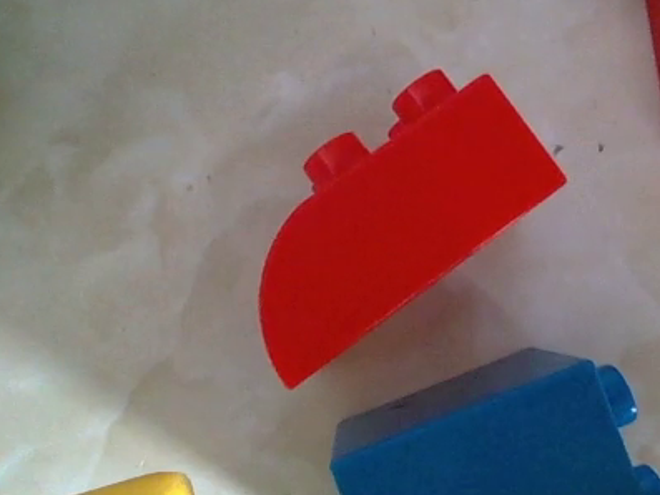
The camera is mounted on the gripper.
Give a pixel on the red curved lego, and its distance along the optical axis in cm. (x=396, y=223), 9cm
